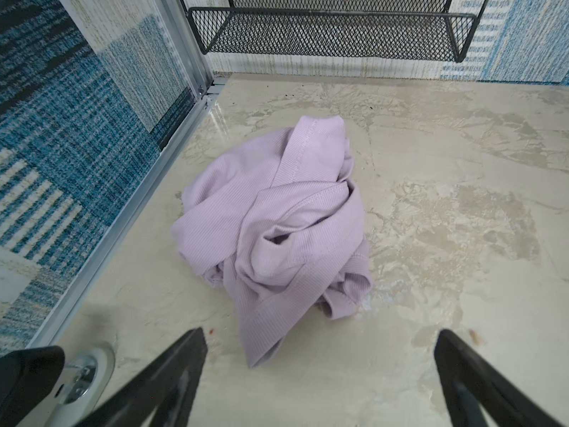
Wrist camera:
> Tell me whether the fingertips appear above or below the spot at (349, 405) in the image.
Above.
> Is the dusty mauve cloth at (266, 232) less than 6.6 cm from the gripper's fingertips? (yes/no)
No.
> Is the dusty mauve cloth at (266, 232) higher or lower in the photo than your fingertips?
Higher.
